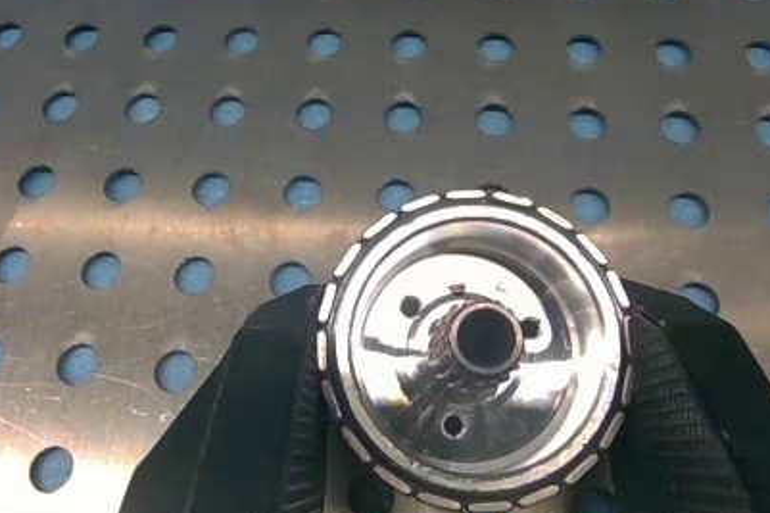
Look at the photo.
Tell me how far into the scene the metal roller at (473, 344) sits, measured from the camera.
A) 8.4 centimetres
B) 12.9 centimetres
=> A
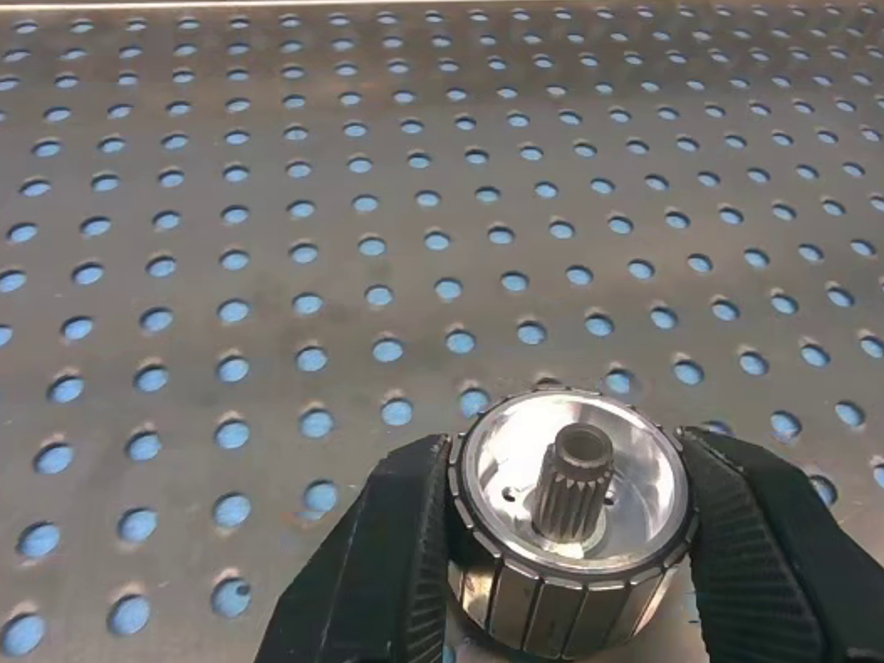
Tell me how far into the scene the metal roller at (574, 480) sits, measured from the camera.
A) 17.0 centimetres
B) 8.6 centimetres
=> B
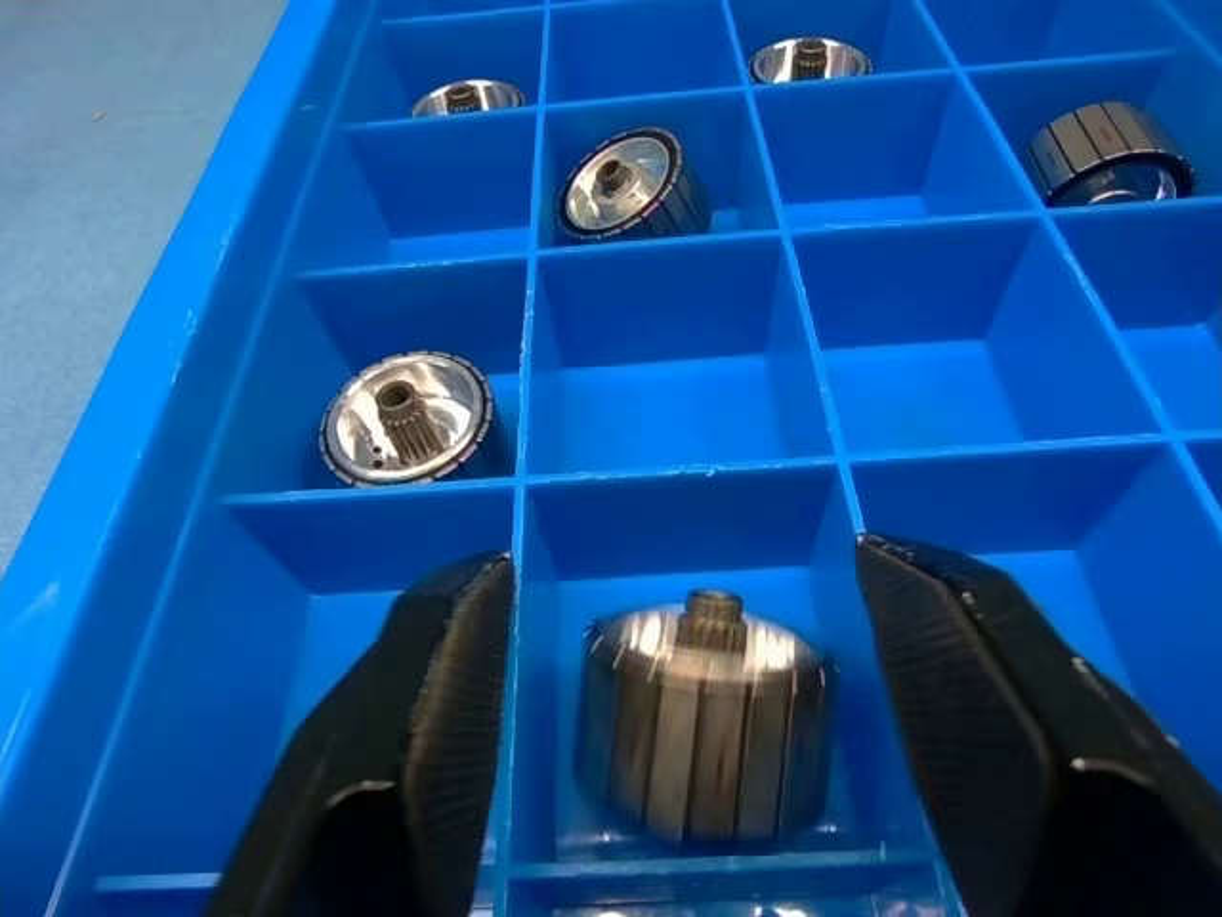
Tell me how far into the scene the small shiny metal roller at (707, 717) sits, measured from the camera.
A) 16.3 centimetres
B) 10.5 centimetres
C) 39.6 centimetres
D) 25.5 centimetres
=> B
